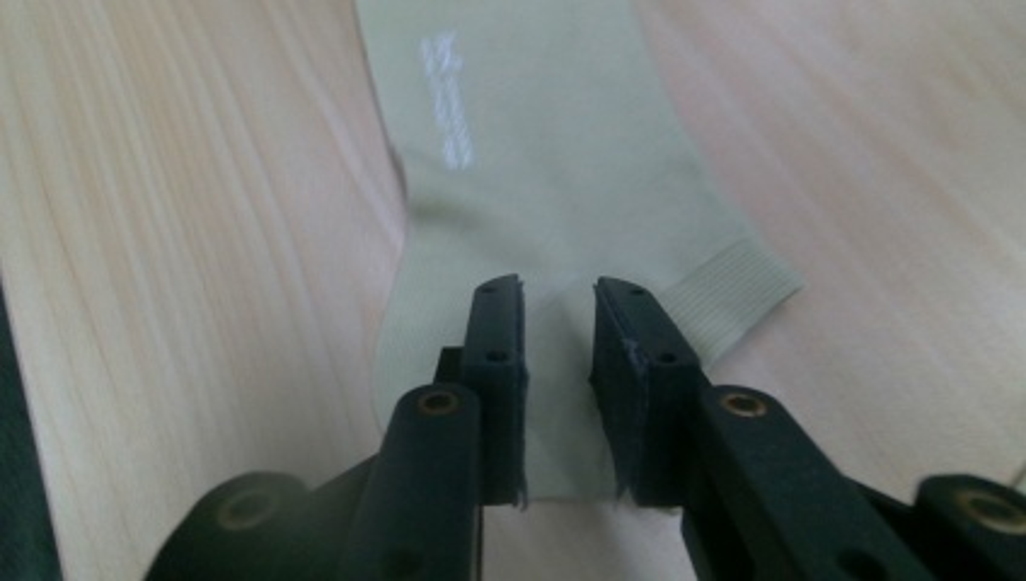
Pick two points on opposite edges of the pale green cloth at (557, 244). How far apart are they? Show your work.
Physical size ≈ 8.9 cm
Endpoints: (408, 251), (754, 236)
Size in the image = √((754 − 408)² + (251 − 236)²) = 346 px
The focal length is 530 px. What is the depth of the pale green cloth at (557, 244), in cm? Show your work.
Depth = focal length × physical size ÷ size in the image = 530 × 8.9 ÷ 346 = 13.6 cm
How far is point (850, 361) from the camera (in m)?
0.126
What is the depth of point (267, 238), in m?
0.130
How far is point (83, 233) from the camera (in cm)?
13.2
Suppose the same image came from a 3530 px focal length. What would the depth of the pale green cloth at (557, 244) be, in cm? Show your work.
Depth = focal length × physical size ÷ size in the image = 3530 × 8.9 ÷ 346 = 90.8 cm
